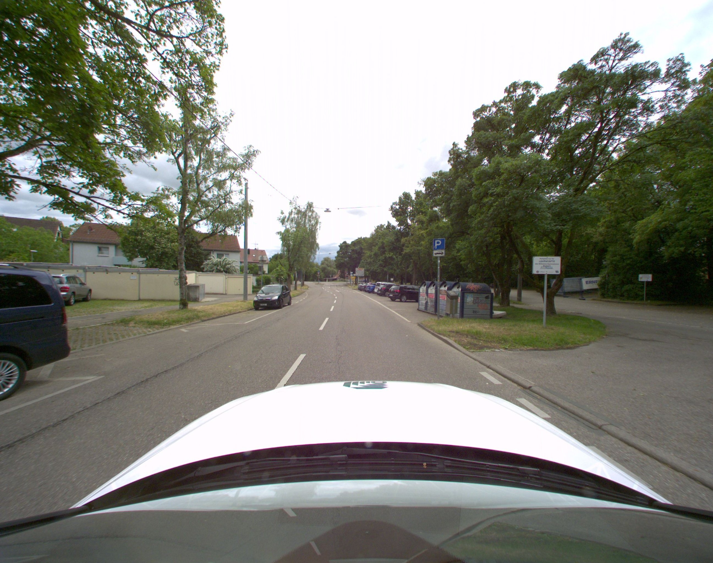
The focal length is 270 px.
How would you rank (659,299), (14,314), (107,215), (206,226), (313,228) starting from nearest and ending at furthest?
(14,314) → (107,215) → (206,226) → (659,299) → (313,228)

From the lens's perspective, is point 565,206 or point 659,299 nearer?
point 565,206

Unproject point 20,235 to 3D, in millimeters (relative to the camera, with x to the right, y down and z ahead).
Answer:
(-55737, -7139, 43638)

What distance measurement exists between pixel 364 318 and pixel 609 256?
24.0m

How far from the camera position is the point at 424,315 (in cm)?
1262

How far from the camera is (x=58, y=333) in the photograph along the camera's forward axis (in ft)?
14.3

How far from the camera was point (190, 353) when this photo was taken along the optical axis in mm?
6161

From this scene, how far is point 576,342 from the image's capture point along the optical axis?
6495 millimetres

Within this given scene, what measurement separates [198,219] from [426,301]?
12150 mm

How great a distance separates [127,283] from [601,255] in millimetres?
48552

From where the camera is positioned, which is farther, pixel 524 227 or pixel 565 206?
pixel 565 206

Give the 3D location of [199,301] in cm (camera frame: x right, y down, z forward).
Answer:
(-1257, 163, 2071)

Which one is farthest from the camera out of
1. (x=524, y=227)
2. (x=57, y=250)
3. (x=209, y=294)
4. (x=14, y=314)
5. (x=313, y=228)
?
(x=57, y=250)

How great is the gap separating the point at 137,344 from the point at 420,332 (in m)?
7.97

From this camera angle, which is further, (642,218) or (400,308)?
(642,218)

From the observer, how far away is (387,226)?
36.6 meters

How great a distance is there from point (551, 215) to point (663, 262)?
1808cm

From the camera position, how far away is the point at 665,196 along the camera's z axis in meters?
18.8

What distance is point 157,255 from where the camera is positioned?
3254 centimetres

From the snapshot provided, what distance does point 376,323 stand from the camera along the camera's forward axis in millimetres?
10127

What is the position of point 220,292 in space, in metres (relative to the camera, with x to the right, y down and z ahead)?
(-16.66, 1.43, 31.47)

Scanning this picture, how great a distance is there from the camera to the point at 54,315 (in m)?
4.33

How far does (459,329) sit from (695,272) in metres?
28.6
